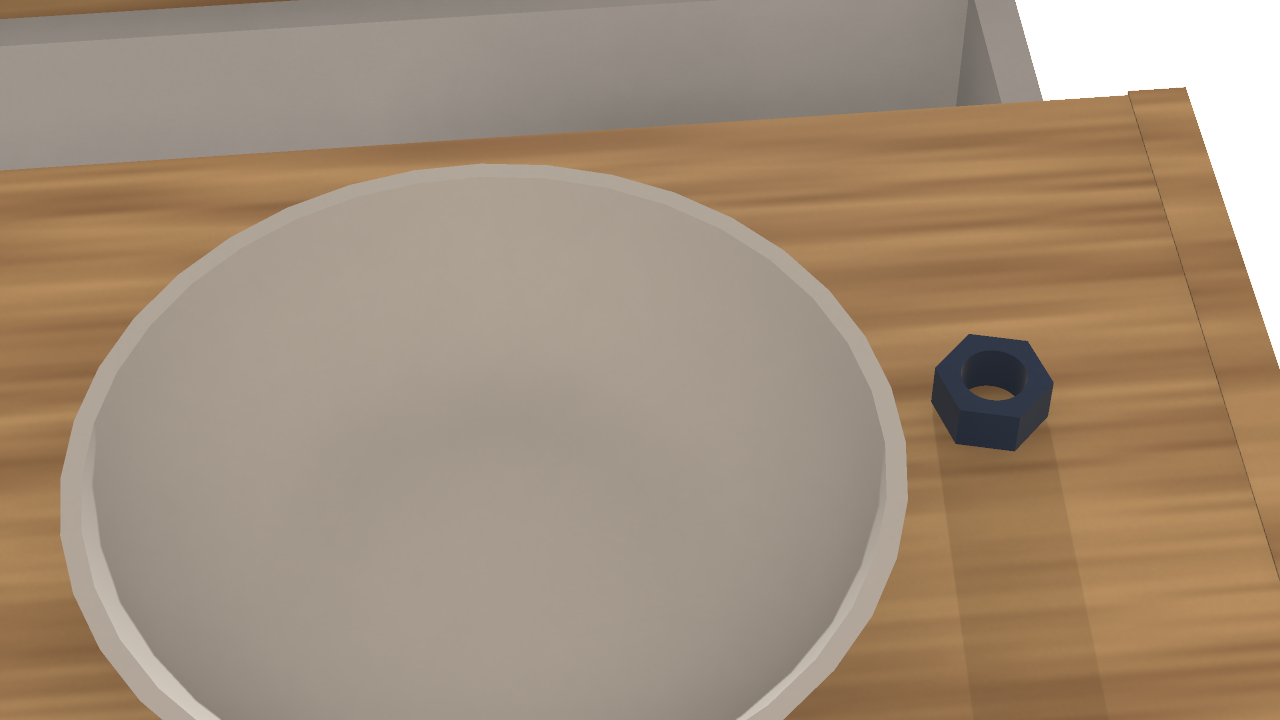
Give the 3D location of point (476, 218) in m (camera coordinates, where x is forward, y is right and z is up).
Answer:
(0.421, -0.026, 0.022)

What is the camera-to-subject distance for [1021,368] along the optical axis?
0.415 metres

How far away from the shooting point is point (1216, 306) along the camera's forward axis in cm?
43.3

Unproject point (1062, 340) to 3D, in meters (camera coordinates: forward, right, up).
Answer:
(0.429, 0.068, 0.003)

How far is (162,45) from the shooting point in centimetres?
51.9

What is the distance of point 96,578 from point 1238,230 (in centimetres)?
76.2

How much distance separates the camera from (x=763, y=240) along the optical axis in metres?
0.409

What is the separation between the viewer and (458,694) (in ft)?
1.245

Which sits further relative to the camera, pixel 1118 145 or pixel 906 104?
pixel 906 104

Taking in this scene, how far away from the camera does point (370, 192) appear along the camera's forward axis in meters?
0.416

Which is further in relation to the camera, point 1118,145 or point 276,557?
point 1118,145

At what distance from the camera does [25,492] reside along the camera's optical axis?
409 millimetres

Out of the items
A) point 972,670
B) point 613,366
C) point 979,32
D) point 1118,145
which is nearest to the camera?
point 972,670

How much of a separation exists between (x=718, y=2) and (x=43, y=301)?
0.156 m

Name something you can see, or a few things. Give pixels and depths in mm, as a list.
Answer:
- nut [995, 370]: 420 mm

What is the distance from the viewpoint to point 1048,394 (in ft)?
1.354

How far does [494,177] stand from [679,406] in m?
0.047

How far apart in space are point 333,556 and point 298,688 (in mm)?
25
